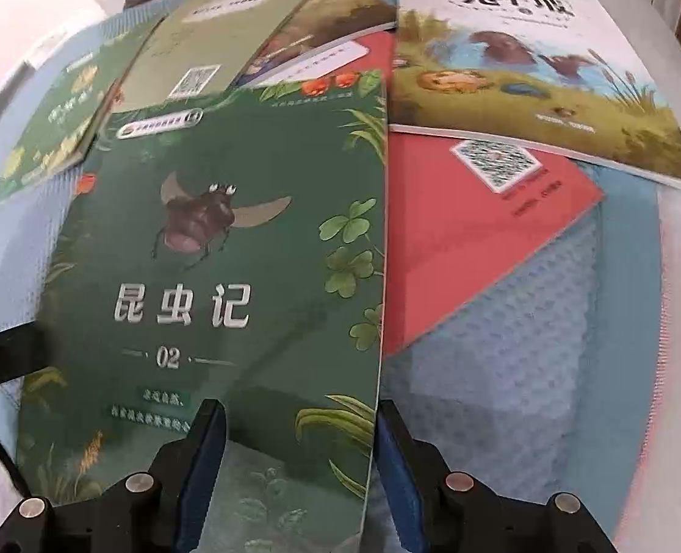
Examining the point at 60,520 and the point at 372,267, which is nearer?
the point at 60,520

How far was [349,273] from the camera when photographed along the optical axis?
0.129 metres

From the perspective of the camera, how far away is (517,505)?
2.63 inches

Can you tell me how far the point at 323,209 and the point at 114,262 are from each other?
0.100 m

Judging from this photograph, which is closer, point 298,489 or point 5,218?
point 298,489

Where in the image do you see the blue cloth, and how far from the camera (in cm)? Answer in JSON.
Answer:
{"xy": [520, 345], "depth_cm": 11.3}

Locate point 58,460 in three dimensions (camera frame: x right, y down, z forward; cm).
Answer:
(-12.5, 8.1, 11.8)

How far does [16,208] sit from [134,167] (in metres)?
0.157

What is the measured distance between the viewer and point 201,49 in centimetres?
21.9

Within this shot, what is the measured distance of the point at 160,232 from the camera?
6.02 inches

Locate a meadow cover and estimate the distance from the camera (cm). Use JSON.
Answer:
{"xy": [525, 71], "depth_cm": 15.2}

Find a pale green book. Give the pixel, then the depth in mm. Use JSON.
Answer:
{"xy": [215, 28], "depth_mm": 229}

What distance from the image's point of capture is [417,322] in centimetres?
12.4

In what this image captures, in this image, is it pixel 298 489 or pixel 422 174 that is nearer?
pixel 298 489

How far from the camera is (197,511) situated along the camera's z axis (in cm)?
6.9

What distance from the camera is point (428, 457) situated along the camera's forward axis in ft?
0.269

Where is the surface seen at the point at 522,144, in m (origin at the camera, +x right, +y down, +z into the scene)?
(0.079, -0.057, 0.142)

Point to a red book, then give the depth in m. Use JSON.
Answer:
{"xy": [482, 223], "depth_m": 0.132}

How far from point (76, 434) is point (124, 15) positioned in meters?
0.506

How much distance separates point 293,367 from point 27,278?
0.198m

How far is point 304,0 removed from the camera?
0.715 feet
